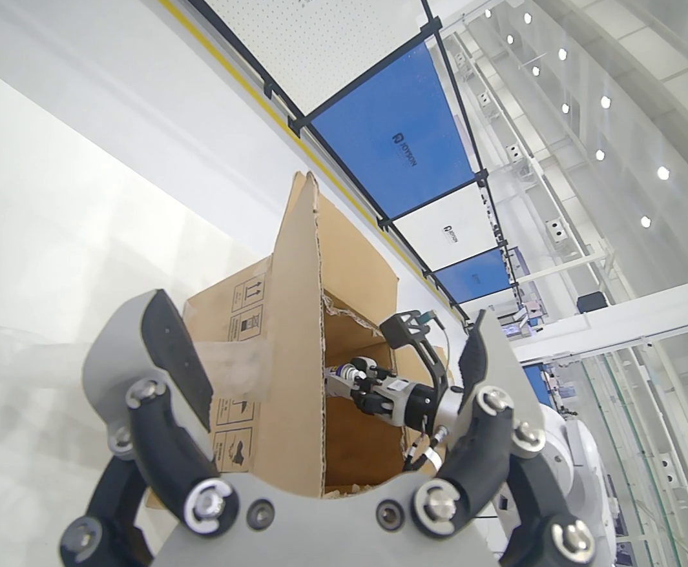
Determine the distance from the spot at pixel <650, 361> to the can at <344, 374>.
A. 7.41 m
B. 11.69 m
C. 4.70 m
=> A
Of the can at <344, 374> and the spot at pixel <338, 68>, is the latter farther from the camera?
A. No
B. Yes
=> B
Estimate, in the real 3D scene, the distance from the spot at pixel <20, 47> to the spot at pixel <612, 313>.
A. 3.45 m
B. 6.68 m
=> B
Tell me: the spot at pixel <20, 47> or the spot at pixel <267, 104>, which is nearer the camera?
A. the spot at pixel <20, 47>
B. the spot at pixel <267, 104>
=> A
